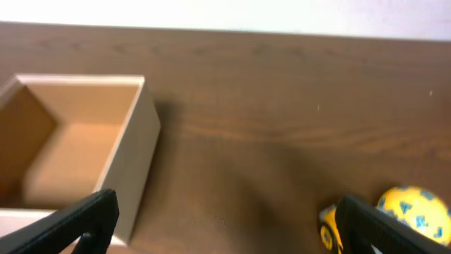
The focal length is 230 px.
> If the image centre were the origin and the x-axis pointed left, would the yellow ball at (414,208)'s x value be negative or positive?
Negative.
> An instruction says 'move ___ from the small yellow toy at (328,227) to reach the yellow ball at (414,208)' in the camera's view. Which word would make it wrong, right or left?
Left.
